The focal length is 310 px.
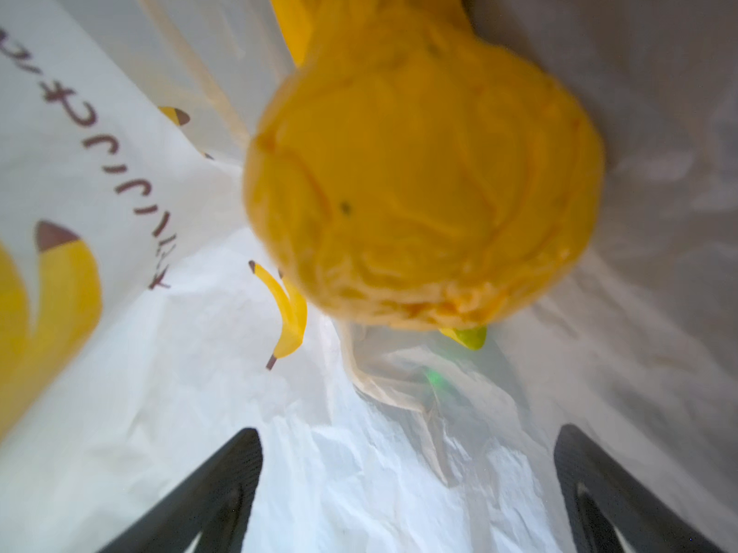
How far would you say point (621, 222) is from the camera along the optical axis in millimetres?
57

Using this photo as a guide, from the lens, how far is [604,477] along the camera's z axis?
68 millimetres

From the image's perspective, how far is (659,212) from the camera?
4.9 centimetres

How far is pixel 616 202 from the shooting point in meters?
0.055

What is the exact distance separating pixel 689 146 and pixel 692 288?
2.6cm

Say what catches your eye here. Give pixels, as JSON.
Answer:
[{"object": "light lemon", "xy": [422, 191]}]

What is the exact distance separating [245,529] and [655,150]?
0.412 ft

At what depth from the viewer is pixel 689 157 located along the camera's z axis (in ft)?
0.135

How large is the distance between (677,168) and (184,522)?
10.9cm

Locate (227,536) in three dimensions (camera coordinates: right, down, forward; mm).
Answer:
(-35, 62, 86)

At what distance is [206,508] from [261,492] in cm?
13.7

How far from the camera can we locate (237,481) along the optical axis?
8.8cm

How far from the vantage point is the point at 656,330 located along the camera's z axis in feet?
0.205

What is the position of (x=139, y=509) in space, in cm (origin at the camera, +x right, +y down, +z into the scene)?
(-10.6, 10.2, 16.2)

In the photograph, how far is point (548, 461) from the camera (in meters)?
0.142
